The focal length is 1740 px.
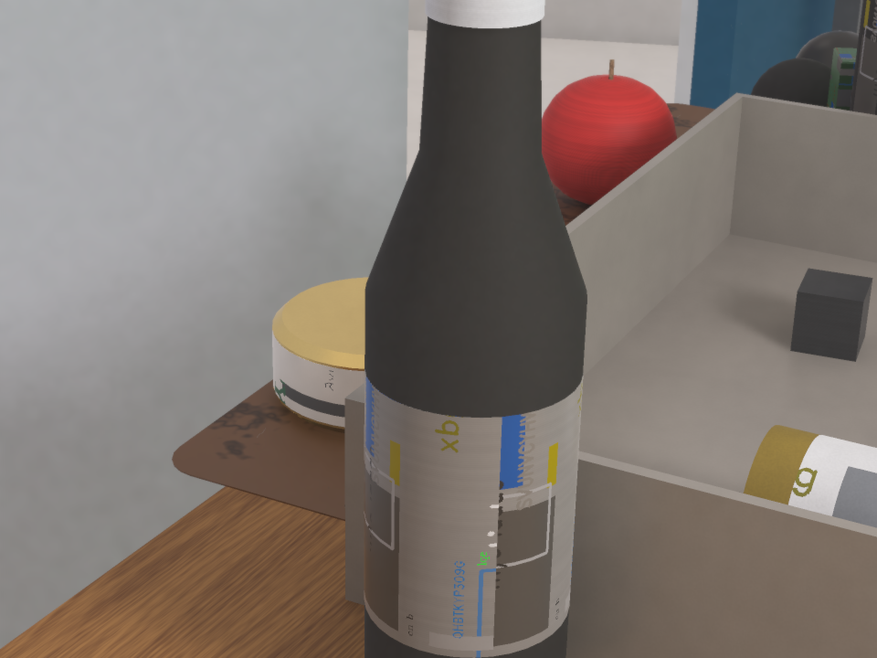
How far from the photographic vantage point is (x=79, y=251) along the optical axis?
1018 millimetres

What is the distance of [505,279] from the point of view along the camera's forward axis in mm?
441

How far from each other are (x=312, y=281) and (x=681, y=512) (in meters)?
0.777

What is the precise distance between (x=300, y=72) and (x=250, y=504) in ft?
1.962

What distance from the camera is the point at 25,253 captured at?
976 mm

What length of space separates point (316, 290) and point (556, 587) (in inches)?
10.45

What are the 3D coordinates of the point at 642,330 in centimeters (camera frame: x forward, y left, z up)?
(77.0, -9.0, -0.1)

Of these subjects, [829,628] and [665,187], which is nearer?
[829,628]

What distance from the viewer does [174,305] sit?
1114mm

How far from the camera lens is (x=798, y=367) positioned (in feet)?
2.423

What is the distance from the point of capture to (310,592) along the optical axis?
582 millimetres

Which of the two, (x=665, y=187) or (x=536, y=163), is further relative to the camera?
(x=665, y=187)

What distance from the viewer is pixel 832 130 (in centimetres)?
83.3

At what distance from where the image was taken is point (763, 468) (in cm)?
56.3

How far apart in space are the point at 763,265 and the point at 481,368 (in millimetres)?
424

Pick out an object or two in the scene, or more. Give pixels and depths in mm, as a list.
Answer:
- cube [831,314]: 741 mm

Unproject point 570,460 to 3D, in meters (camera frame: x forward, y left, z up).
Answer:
(0.475, -0.036, -0.036)

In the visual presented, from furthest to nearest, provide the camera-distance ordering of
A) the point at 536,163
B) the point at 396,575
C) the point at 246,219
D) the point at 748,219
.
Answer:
the point at 246,219 → the point at 748,219 → the point at 396,575 → the point at 536,163
